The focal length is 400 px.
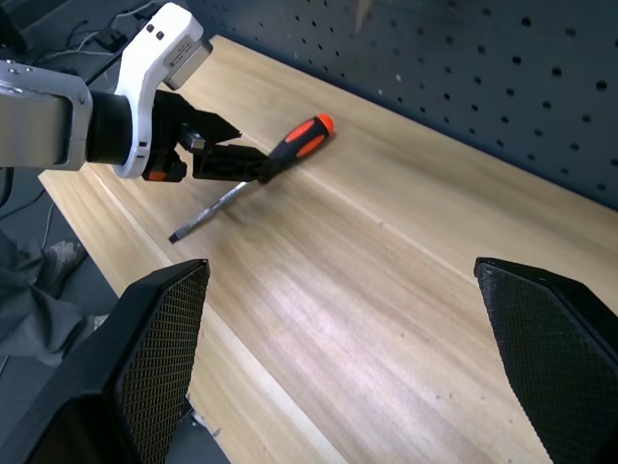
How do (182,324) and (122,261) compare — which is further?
(122,261)

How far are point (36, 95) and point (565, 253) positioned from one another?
33.6cm

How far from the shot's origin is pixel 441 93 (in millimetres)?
302

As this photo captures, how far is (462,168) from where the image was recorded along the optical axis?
312 mm

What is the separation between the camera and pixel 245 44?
0.493m

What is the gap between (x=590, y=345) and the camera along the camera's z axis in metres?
0.064

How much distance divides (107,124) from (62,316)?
988 mm

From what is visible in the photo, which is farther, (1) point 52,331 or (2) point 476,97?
(1) point 52,331

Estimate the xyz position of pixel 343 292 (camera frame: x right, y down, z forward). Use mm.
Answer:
(25, 43, 286)

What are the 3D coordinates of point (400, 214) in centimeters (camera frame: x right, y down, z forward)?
(6.9, -1.3, 30.6)

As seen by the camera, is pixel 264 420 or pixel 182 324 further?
pixel 264 420

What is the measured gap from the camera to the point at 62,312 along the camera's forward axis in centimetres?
104.8

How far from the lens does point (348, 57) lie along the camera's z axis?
14.12 inches

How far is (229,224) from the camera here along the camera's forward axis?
347 mm

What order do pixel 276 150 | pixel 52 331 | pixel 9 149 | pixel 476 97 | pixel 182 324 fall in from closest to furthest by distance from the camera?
pixel 182 324
pixel 9 149
pixel 476 97
pixel 276 150
pixel 52 331

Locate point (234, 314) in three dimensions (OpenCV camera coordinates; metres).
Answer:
(-0.057, 0.063, 0.302)

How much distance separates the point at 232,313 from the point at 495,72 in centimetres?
24.5

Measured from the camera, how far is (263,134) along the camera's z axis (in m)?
0.398

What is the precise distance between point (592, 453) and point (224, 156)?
0.948 ft

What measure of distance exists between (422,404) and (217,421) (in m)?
0.134

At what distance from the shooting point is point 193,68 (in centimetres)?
27.1

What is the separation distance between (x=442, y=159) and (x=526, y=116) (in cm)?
7.3

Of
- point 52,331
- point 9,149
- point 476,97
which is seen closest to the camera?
point 9,149
